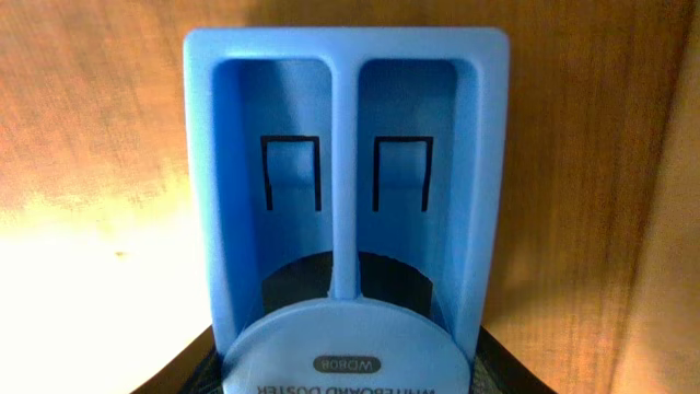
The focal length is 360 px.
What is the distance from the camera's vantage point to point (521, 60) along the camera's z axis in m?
0.075

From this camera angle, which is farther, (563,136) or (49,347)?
(49,347)

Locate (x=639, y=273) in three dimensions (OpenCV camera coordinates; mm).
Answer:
(75, 20, 90)

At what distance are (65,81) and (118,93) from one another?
13mm

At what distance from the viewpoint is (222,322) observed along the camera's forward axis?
0.223ft

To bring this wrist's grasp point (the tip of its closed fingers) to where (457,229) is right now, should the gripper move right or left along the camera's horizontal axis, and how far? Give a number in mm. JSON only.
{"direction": "right", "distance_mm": 22}

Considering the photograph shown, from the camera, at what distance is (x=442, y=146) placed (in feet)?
0.226

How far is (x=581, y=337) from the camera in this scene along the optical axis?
0.320ft

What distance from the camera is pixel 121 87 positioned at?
0.081 meters

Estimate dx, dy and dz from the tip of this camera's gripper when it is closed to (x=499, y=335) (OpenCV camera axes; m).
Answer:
(0.043, 0.004, 0.004)

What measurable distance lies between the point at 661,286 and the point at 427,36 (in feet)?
0.293

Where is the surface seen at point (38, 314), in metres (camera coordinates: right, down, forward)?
(-0.092, 0.036, 0.105)

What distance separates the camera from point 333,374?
0.067 m

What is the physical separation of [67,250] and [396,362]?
0.093 m

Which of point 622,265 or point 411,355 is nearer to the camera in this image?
point 411,355

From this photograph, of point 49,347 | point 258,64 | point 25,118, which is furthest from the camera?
point 49,347

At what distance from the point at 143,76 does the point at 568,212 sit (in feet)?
0.345

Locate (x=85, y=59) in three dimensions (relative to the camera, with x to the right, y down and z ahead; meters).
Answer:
(-0.059, -0.031, 0.080)

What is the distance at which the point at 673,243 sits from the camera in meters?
0.085

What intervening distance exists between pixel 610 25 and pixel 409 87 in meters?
0.045

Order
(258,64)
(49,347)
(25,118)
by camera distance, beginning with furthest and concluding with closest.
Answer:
(49,347) → (25,118) → (258,64)

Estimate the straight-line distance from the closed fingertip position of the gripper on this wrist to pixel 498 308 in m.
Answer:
0.041

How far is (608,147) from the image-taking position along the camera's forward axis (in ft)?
0.262

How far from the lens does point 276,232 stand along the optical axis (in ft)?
0.244

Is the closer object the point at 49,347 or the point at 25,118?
the point at 25,118

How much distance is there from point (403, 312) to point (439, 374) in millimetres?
15
